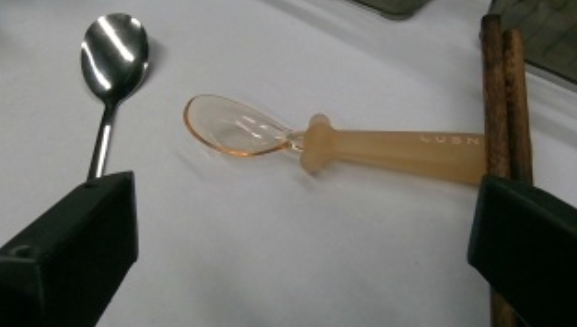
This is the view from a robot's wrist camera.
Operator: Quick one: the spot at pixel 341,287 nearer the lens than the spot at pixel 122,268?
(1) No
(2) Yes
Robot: 1
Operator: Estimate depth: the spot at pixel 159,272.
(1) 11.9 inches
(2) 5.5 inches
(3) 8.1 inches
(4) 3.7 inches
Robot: 2
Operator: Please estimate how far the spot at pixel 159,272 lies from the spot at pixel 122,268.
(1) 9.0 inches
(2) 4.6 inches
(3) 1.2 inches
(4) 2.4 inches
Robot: 4
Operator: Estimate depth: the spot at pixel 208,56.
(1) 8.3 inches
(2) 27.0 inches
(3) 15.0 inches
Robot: 1
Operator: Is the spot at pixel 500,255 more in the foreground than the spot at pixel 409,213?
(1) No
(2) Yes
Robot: 2
